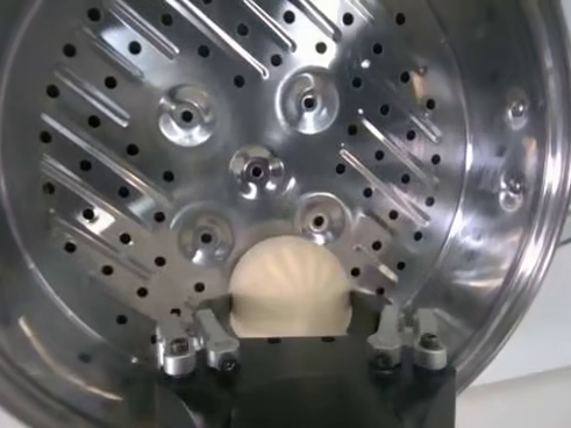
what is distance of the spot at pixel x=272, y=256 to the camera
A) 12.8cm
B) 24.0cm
B)
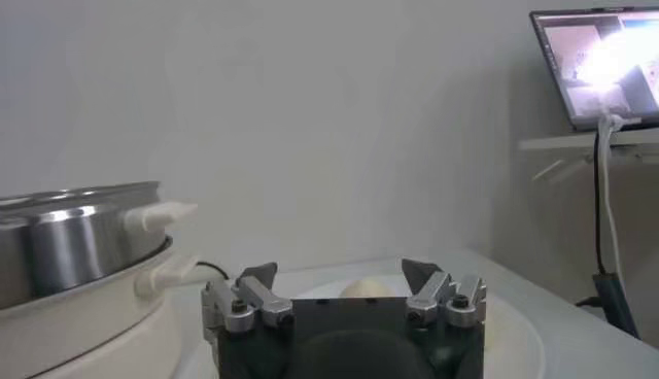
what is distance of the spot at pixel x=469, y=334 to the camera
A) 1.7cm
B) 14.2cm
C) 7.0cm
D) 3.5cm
B)
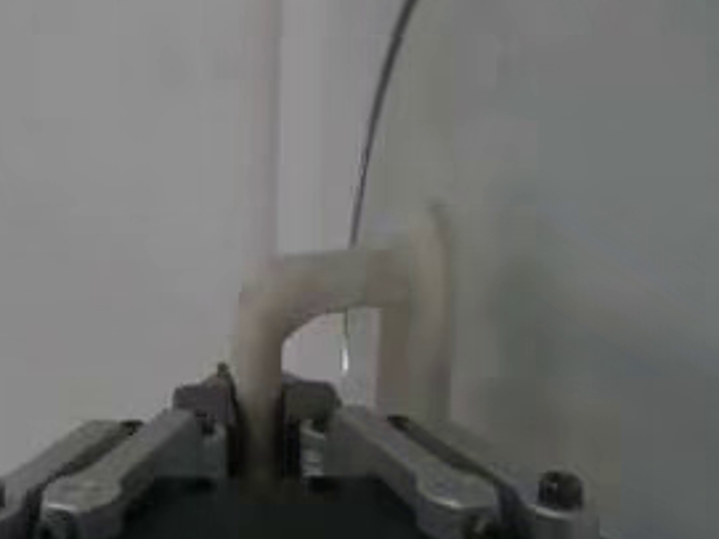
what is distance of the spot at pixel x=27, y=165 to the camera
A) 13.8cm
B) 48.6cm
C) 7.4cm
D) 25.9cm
B)
